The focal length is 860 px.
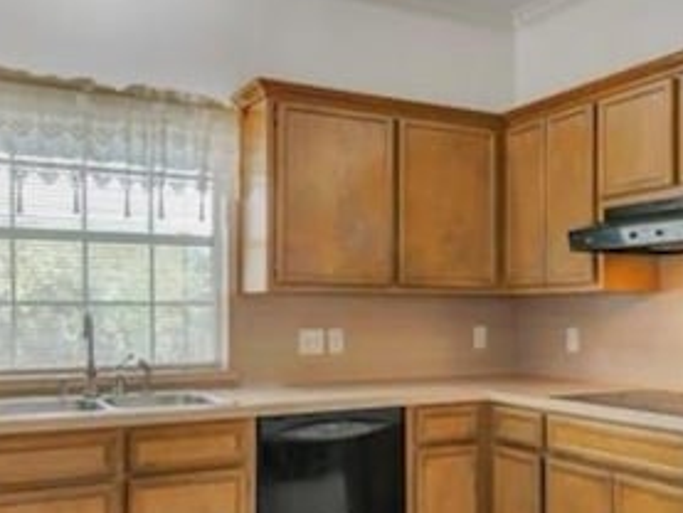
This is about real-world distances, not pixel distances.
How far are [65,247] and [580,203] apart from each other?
6.83 feet

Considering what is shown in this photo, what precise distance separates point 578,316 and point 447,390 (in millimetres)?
829

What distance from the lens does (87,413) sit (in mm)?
2893

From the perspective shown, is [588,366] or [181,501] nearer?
[181,501]

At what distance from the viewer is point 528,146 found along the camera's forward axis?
384cm

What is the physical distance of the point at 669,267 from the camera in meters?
3.45

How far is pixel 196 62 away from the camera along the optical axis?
372 centimetres

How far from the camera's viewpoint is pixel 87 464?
2811 mm

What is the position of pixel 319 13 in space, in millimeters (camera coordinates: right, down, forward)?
(-93, -1105, 3990)

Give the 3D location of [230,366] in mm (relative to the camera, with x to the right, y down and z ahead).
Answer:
(-466, 471, 3694)

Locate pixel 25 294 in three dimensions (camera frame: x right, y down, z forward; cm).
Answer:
(-121, 15, 342)

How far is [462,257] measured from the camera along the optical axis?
153 inches

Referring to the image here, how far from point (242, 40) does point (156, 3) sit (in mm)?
385

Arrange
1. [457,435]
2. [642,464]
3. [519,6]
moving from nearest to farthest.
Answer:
[642,464] → [457,435] → [519,6]

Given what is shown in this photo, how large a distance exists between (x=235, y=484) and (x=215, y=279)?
1022mm

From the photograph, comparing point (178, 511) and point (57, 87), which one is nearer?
point (178, 511)

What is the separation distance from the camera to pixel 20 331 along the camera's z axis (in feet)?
11.2

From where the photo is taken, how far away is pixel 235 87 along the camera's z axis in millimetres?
3780

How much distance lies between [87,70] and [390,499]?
2.06 m

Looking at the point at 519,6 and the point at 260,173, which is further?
the point at 519,6

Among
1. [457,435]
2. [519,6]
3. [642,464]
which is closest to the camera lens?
[642,464]

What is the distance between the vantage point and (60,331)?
3465 millimetres

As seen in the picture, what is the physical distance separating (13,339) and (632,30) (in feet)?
9.36
